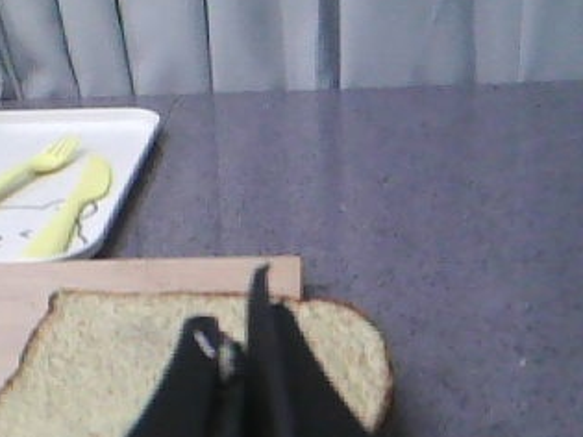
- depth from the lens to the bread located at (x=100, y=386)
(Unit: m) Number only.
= 0.335
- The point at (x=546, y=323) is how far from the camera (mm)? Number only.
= 430
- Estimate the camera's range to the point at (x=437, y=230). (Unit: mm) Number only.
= 523
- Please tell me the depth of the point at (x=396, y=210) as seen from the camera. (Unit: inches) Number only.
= 21.7
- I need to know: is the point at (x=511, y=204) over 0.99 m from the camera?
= no
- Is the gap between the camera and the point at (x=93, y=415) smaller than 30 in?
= yes
